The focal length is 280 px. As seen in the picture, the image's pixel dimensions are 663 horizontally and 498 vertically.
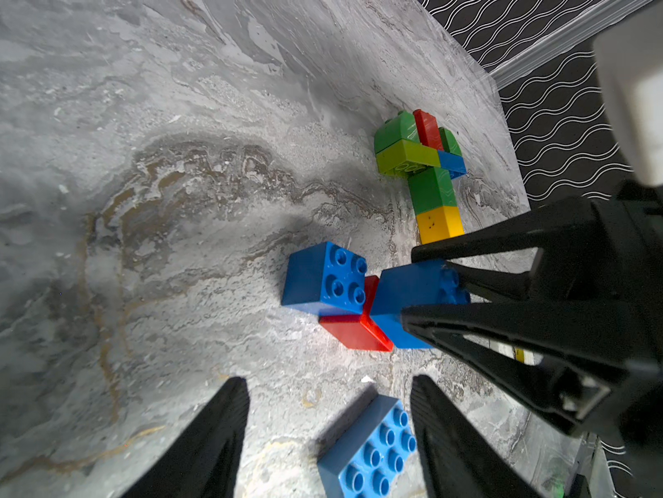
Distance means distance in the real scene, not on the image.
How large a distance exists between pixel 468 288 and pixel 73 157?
7.93 inches

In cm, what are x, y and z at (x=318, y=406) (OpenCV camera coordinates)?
(-0.8, 8.9, 17.5)

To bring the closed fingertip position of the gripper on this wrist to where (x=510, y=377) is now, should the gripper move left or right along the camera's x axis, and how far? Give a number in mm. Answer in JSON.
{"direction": "right", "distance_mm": 79}

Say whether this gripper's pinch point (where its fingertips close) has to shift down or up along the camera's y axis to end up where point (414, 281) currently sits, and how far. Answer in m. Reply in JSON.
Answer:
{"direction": "up", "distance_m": 0.030}

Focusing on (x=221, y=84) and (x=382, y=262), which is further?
(x=382, y=262)

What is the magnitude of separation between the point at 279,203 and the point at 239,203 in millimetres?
28

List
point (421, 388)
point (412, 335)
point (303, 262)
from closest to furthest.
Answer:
point (421, 388) < point (412, 335) < point (303, 262)

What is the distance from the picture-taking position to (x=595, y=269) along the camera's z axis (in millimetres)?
114

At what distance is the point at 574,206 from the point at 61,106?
227mm

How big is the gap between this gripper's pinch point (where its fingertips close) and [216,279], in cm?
8.5

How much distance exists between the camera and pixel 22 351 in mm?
100

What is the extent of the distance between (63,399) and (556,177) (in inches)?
32.43

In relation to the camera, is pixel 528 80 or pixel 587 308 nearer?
pixel 587 308

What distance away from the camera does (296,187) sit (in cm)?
19.5

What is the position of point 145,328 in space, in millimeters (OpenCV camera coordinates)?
(-82, 32, 124)

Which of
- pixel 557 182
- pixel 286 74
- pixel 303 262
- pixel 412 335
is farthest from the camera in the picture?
pixel 557 182

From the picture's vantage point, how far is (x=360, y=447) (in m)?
0.166

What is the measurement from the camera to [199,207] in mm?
149

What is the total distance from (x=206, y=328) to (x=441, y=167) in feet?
0.838

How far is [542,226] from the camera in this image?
0.399 feet

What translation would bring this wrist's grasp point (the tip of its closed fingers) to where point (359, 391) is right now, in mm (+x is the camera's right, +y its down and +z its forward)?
(19, 46, 101)

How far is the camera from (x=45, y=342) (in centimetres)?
10.4

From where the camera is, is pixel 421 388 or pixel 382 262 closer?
pixel 421 388

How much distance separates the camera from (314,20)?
245 millimetres

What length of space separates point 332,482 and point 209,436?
120 mm

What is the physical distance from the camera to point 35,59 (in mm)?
115

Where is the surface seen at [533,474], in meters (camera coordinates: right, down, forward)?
(0.245, 0.256, 0.350)
